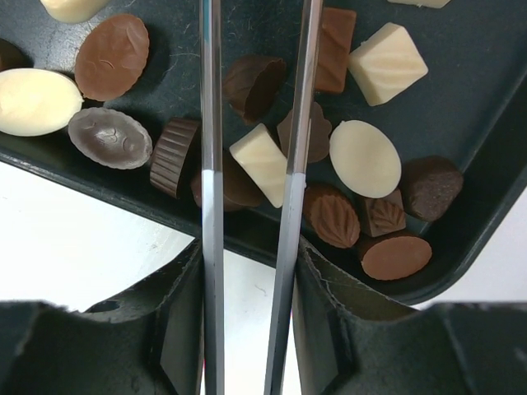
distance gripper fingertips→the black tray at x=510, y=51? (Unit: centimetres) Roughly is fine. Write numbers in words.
Fifteen centimetres

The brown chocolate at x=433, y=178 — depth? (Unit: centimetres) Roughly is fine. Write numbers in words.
Seventeen centimetres

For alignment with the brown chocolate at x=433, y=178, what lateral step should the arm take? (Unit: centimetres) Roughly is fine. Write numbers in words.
Nine centimetres right

